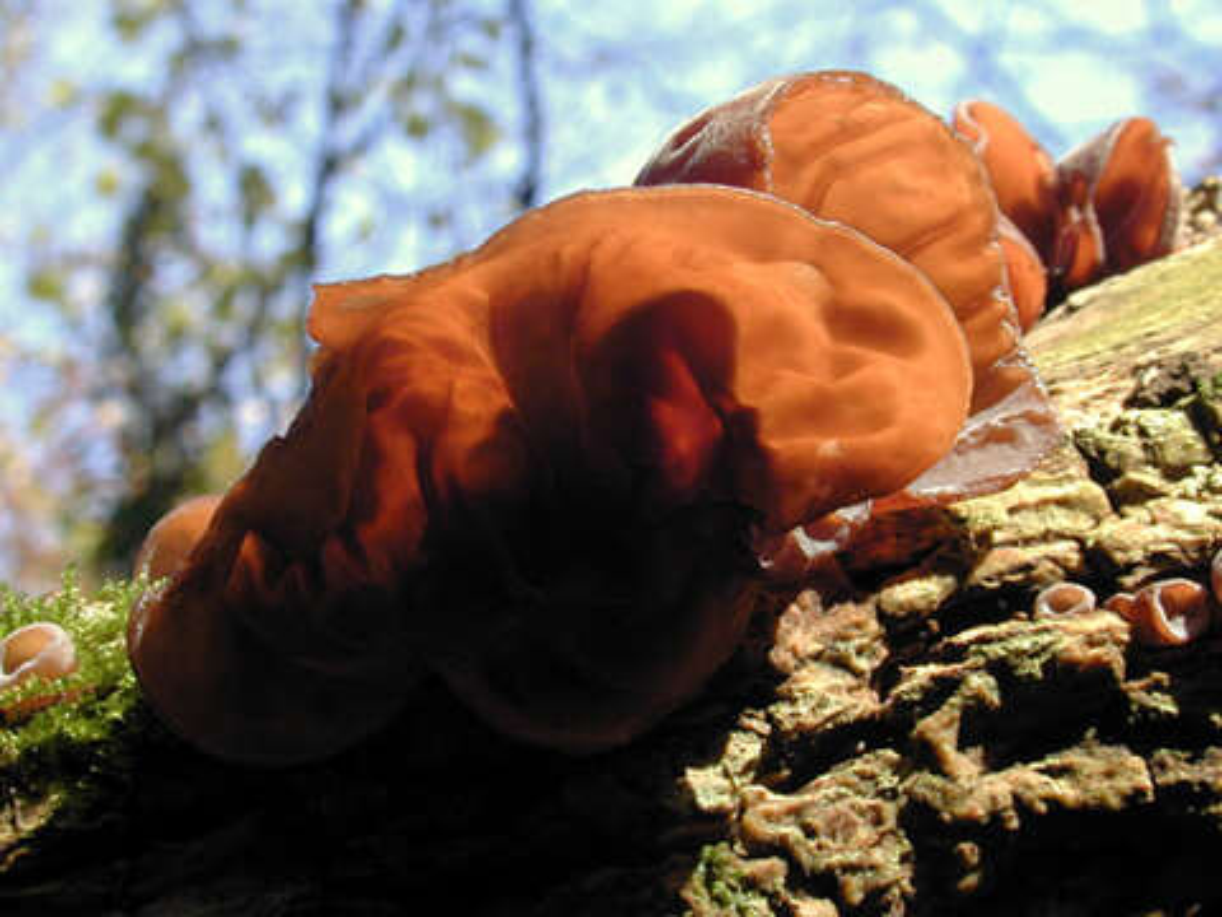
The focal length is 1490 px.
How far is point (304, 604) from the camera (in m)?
0.12
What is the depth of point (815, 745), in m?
0.13
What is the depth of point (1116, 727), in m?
0.13
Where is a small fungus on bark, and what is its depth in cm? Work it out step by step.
Position in the image: (902, 215)
Opposite edges: (780, 82), (1039, 454)
Apparent size = √((1039 − 780)² + (454 − 82)²) = 453 px
Real size ≈ 4.1 cm
Distance = focal length × real size ÷ apparent size = 1490 × 4.1 ÷ 453 = 13.5 cm
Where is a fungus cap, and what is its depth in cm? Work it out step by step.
Position in the image: (551, 469)
Opposite edges: (146, 683), (925, 278)
Apparent size = √((925 − 146)² + (683 − 278)²) = 878 px
Real size ≈ 6.9 cm
Distance = focal length × real size ÷ apparent size = 1490 × 6.9 ÷ 878 = 11.7 cm
